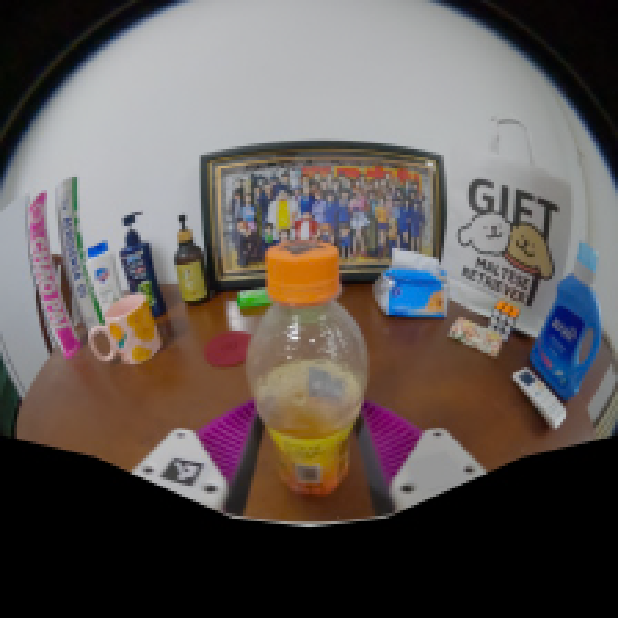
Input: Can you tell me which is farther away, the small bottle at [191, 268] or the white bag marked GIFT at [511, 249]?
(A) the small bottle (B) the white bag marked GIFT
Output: A
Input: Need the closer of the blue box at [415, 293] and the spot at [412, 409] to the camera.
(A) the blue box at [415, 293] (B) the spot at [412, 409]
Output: B
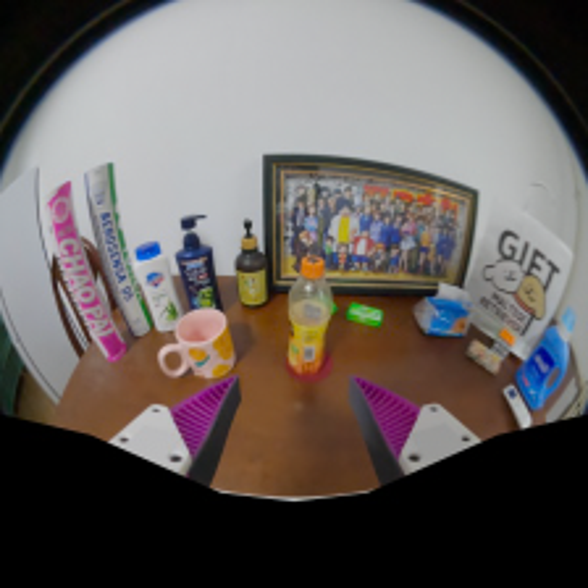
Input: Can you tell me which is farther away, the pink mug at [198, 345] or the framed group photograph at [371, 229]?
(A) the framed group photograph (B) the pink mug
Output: A
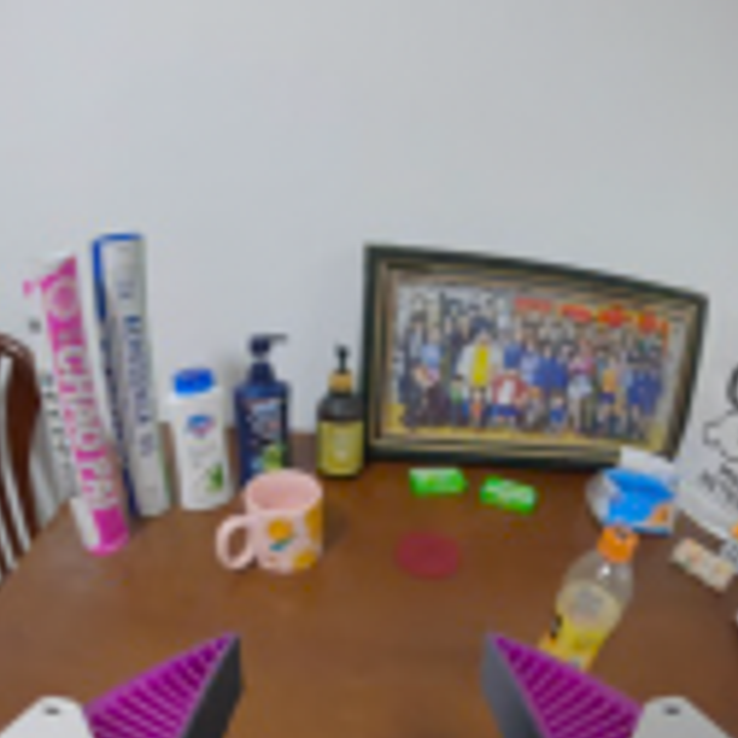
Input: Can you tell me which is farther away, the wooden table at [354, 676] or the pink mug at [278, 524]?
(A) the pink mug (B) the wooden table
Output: A
